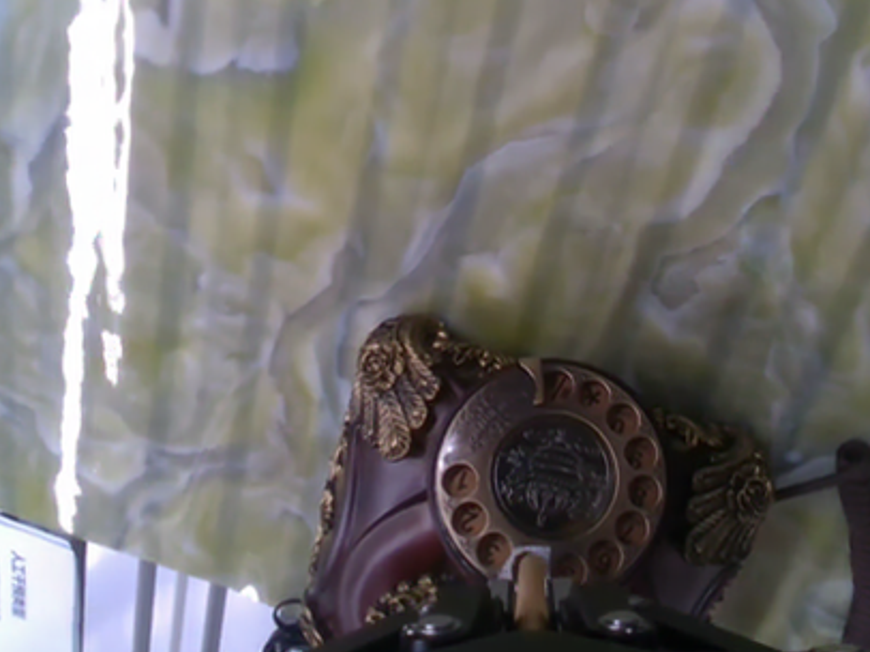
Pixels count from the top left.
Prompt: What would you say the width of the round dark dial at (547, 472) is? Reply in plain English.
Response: It's about 4.2 centimeters across.

